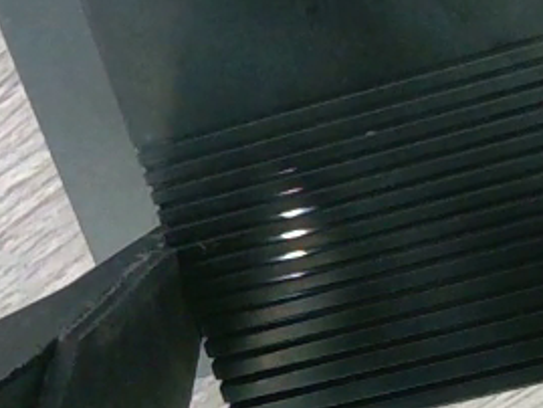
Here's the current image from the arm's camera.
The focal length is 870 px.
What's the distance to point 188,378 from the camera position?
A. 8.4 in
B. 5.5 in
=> B.
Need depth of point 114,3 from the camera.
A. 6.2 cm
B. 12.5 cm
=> B.
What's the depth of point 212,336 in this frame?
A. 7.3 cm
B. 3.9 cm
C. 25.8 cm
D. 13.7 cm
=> D.
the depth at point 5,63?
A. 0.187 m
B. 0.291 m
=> A.
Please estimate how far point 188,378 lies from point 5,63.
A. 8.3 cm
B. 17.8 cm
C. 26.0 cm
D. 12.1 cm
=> A.
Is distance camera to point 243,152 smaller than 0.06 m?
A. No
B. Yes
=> A.
